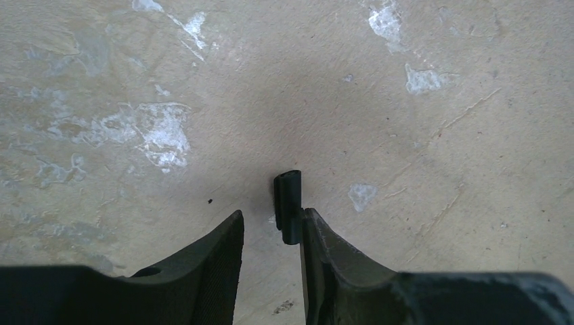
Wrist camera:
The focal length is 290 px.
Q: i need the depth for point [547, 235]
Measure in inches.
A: Depth: 7.4in.
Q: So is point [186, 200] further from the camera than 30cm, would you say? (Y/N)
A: N.
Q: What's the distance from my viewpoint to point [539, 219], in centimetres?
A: That's 18.4cm.
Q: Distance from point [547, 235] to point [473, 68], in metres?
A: I'd say 0.125m.
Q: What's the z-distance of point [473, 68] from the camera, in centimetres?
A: That's 15.3cm.
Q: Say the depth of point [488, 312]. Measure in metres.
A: About 0.030m from the camera.
